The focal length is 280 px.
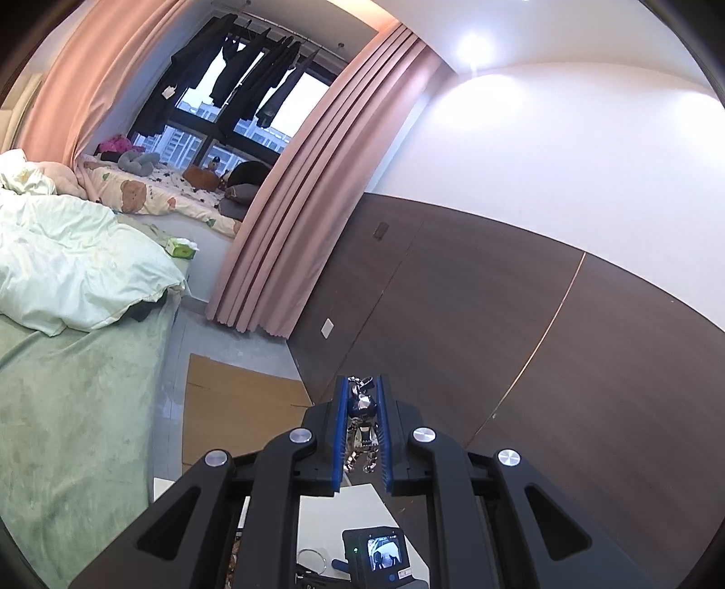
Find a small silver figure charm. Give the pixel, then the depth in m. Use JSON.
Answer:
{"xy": [363, 410], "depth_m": 0.108}

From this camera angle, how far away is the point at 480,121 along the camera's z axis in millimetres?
1158

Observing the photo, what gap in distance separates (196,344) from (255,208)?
838mm

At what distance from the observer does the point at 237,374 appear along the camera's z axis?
53.42 inches

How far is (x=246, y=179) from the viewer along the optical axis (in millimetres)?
1667

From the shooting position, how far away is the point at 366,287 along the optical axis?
4.681ft

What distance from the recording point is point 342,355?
141.1 centimetres

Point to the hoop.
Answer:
(311, 558)

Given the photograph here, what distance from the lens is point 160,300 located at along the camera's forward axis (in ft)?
2.24

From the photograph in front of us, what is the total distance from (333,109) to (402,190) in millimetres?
656

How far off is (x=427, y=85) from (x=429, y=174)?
1.00 meters

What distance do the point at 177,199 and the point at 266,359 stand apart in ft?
3.75

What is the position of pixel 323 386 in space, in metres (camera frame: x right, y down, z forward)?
(-0.211, 0.410, 1.458)

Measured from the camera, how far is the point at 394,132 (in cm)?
159.1

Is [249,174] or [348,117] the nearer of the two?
[348,117]

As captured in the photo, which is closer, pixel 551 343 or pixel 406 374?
pixel 551 343

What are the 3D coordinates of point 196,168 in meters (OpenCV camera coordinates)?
(-1.354, -1.155, 1.760)

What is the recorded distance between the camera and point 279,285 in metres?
1.73

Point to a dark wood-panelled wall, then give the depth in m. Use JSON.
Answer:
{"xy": [521, 340], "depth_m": 0.730}
